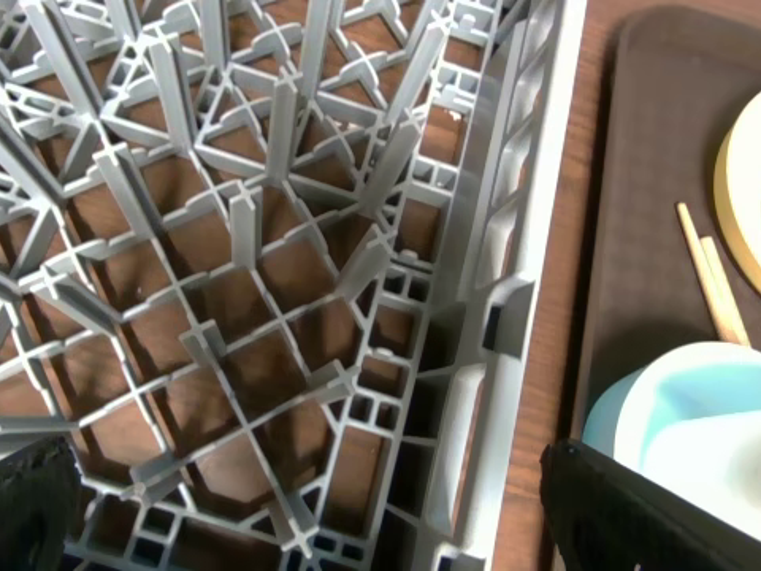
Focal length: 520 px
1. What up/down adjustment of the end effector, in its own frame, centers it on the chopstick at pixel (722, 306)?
6.8 cm down.
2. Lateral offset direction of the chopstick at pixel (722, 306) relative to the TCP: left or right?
Right.
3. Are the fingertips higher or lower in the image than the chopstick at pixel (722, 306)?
Lower.
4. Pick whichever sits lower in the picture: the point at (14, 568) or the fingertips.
The point at (14, 568).
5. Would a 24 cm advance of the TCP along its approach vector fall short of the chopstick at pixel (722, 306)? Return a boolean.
False
